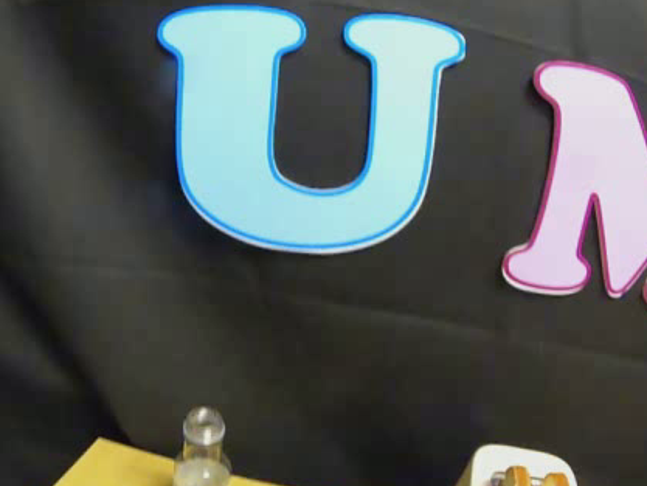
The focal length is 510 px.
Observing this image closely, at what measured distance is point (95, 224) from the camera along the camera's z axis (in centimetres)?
51.9

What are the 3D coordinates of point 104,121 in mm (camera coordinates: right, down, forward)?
(-237, -163, 508)

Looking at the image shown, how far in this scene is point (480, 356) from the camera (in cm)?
55.3

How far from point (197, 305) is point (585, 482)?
0.608 metres

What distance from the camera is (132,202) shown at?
52.3 centimetres

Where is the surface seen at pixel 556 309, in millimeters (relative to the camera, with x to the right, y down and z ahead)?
(279, 77, 538)

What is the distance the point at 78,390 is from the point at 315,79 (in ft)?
1.733

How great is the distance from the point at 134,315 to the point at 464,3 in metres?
0.554

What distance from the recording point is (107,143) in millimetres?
512

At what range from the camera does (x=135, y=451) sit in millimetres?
559

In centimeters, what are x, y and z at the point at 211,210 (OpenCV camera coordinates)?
(-11.7, -4.1, 52.0)

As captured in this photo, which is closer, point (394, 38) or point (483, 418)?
point (394, 38)

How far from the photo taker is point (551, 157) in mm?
506

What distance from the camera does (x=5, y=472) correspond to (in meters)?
0.595

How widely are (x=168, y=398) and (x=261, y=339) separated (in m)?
0.148

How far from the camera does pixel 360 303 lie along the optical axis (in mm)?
543

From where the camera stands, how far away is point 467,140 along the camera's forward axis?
51.1cm

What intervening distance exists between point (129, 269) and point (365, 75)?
0.357m

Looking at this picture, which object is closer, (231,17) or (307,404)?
(231,17)

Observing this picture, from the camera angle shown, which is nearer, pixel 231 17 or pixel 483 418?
pixel 231 17

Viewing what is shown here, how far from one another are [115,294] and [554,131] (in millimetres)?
542
